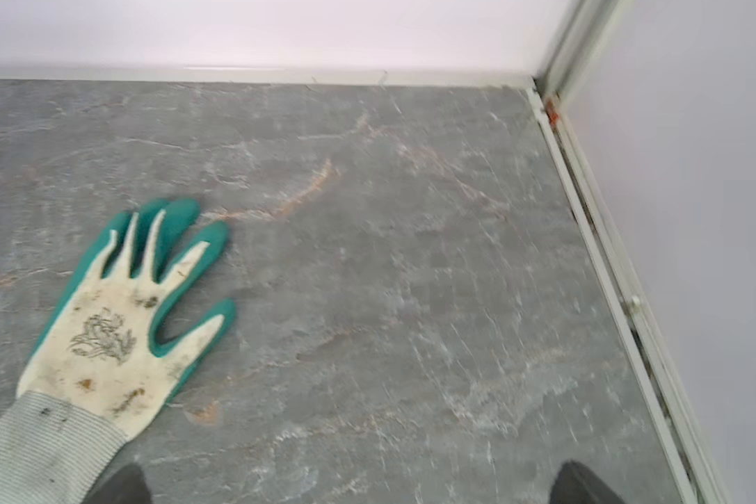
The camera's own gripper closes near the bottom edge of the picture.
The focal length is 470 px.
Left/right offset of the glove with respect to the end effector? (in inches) The off-center distance of the glove from the gripper centerline is 6.3 inches to the left.
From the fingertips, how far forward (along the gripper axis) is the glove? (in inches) In the pointing direction, the distance still to close between the jaws and the glove is 6.6 inches.
